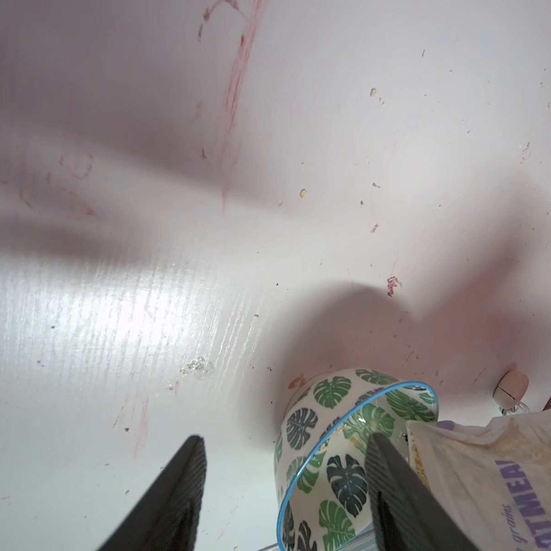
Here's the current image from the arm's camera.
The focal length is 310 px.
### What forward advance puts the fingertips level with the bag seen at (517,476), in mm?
about 38 millimeters

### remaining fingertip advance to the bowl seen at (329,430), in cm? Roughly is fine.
about 4 centimeters

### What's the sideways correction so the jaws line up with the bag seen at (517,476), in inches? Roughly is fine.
5 inches to the right

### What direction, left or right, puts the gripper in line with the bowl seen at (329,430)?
right

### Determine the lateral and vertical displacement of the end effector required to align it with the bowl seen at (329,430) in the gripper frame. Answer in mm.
22 millimeters to the right / 45 millimeters down

